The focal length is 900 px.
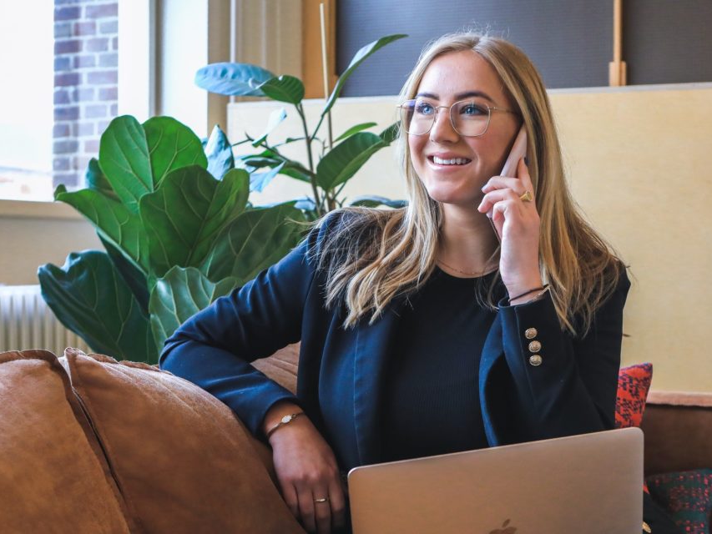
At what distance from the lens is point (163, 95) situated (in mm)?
4006

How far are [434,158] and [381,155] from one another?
1672 mm

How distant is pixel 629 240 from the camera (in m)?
2.90

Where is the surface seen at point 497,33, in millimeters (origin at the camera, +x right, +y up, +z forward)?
(659, 1084, 4162)

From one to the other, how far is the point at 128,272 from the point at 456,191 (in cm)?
114

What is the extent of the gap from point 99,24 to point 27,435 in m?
3.36

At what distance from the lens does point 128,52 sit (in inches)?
156

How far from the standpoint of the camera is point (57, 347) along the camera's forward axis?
10.6 feet

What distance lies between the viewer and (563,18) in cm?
402

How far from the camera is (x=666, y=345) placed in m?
2.89

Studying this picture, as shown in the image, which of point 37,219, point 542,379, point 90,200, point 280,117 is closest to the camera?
point 542,379

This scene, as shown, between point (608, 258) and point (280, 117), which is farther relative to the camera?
point (280, 117)

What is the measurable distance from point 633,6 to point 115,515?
3582 millimetres

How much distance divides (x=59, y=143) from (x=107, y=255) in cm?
160

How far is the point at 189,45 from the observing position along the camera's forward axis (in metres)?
3.94

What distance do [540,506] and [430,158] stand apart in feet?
2.31

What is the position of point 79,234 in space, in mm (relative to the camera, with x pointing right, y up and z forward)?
(-1089, 130, 3646)

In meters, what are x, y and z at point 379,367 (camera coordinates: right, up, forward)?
(0.04, -0.16, 1.40)

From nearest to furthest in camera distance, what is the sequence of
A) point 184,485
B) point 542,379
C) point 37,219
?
1. point 184,485
2. point 542,379
3. point 37,219

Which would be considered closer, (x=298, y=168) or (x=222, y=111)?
(x=298, y=168)

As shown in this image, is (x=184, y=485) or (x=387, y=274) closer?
(x=184, y=485)

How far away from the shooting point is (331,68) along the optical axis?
445cm

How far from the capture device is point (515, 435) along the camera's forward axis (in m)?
1.41
